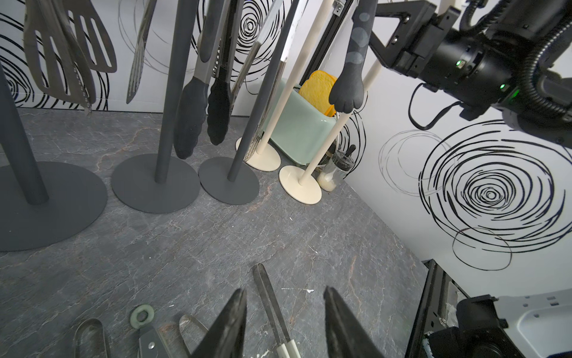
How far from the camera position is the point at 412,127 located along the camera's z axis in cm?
61.0

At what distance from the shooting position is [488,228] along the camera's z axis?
1.778 feet

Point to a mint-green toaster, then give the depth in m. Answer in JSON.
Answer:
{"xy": [297, 124], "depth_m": 0.575}

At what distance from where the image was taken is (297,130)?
1.909ft

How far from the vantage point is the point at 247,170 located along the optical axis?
0.513 metres

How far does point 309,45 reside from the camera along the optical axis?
16.26 inches

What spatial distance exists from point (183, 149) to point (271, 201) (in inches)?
10.58

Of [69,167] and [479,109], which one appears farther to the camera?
[69,167]

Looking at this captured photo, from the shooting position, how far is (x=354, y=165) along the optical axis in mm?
752

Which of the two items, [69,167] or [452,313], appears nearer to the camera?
[69,167]

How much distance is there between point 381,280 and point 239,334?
1.625 feet

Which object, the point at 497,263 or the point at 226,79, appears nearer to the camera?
the point at 226,79

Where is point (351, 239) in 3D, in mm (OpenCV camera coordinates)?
(177, 144, 523)

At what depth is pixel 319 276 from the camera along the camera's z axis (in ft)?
1.319

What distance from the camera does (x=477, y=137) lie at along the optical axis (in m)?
0.521

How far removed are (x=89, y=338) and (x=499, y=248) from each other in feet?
2.791

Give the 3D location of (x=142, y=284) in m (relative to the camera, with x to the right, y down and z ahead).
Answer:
(-0.188, 0.127, 0.264)

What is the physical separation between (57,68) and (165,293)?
255mm
